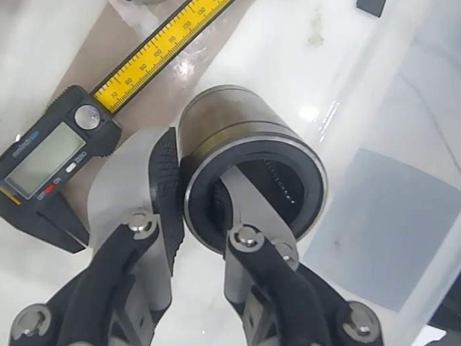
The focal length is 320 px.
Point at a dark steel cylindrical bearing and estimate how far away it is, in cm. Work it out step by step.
Pixel: (227, 126)
Edges: (182, 176), (314, 152)
Span in the image = √((314 - 182)² + (176 - 152)²) = 134 px
True span ≈ 5.1 cm
Depth = focal length × true span / span in the image = 320 × 5.1 / 134 = 12.2 cm
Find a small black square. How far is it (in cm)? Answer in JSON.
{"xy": [372, 0], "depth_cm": 17.7}
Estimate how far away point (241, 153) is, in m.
0.118
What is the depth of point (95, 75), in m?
0.161
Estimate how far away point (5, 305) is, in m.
0.179
